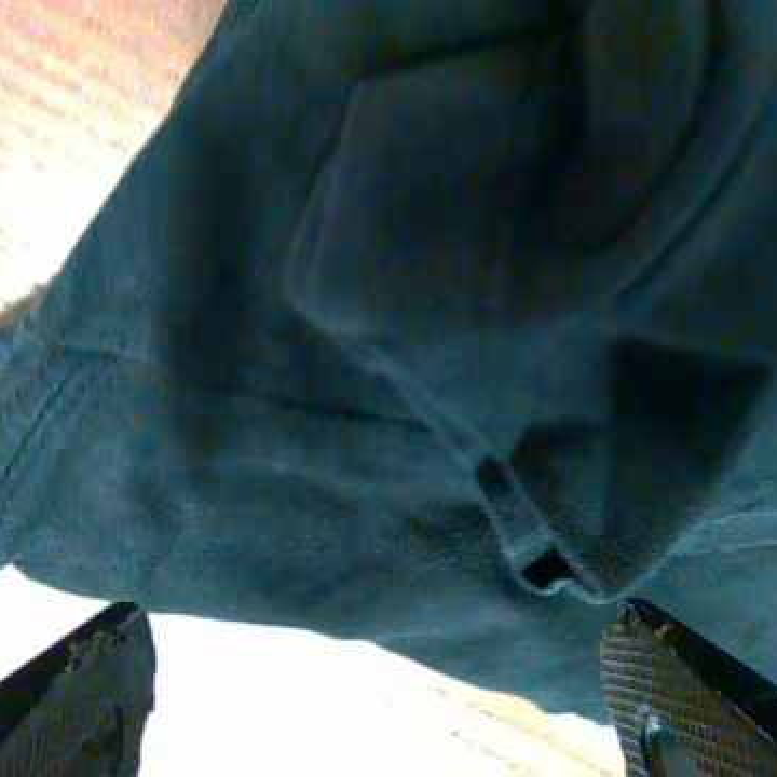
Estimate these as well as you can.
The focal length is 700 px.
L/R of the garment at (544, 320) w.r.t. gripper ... Right.
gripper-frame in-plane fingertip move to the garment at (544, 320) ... 2.8cm to the right; 3.2cm up.
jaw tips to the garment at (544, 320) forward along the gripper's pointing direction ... 3.6cm.
